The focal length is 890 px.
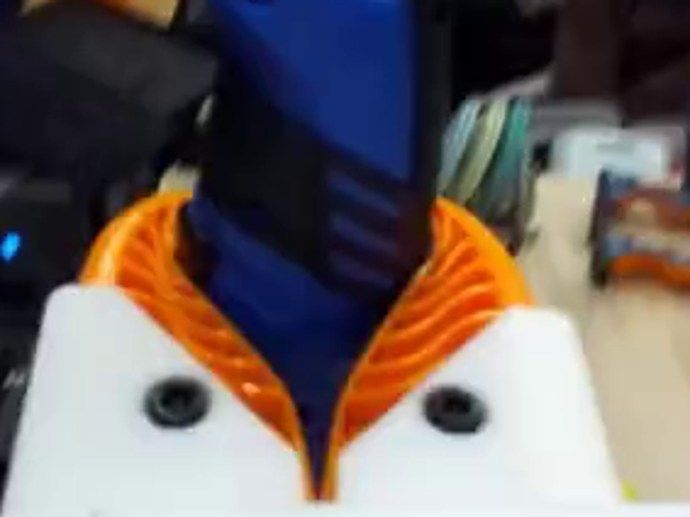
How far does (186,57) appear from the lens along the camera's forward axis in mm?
1230

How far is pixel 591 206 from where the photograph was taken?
95.0cm

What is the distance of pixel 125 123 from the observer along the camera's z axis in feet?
3.496

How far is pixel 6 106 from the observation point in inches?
43.34

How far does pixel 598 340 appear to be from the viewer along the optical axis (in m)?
0.773

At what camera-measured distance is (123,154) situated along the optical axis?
3.287 ft

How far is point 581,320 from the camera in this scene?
794mm

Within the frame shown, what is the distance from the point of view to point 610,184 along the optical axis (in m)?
0.867

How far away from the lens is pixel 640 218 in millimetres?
879
